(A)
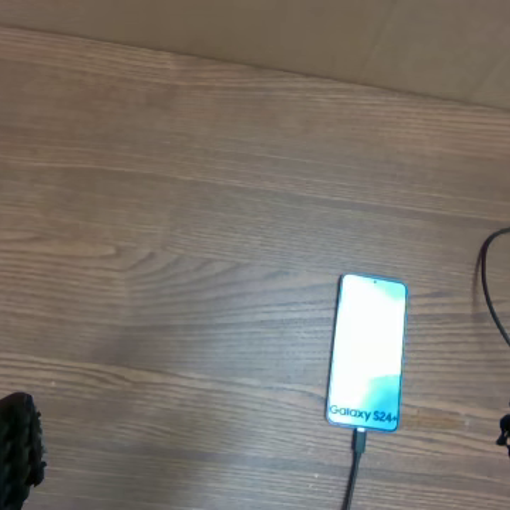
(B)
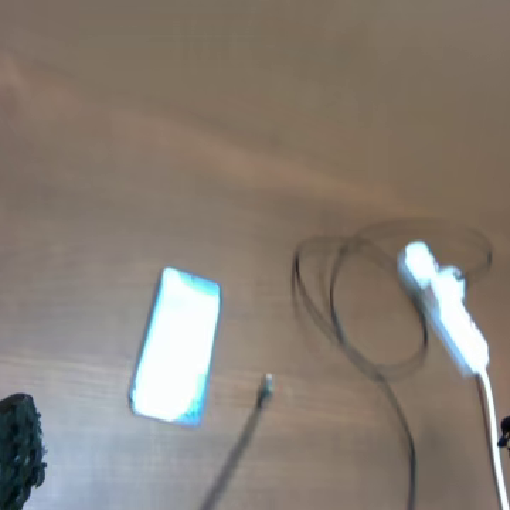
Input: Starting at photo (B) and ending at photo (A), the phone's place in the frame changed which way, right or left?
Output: right
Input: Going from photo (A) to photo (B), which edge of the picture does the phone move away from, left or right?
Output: right
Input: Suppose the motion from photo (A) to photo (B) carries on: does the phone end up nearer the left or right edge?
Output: left
